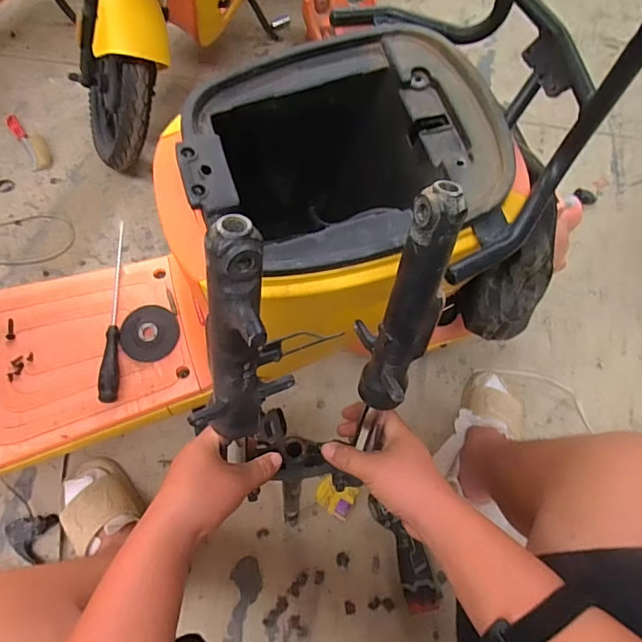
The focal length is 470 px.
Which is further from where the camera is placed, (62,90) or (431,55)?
(62,90)

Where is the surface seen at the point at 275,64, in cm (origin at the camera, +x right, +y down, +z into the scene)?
(-4.9, -27.6, 50.9)

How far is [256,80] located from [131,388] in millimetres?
456

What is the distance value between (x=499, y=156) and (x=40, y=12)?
2015 millimetres

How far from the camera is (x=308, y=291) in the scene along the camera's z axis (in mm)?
434

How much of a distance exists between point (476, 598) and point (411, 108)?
0.448 metres

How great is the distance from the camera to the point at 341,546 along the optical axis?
0.831m

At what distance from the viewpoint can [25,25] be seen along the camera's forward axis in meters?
1.721

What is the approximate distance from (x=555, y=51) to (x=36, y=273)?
1.128 m

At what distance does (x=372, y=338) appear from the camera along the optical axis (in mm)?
415

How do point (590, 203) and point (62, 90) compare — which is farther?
point (62, 90)

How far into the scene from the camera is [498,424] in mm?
861

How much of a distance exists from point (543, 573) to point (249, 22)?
1855 millimetres

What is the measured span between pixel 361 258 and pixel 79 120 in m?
1.342

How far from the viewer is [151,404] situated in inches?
27.38

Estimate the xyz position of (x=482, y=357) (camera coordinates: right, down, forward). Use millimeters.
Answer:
(358, 80, 1044)

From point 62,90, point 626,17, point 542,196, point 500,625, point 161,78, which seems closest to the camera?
point 500,625

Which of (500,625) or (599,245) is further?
(599,245)

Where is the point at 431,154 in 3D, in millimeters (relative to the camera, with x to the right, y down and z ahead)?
(110, -165, 466)

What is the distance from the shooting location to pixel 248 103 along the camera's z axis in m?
0.491

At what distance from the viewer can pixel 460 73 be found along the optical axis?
48.1 cm

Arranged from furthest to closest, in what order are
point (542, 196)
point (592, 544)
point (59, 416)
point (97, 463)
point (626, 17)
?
point (626, 17) → point (97, 463) → point (59, 416) → point (542, 196) → point (592, 544)

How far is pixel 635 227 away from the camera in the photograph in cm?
133.8
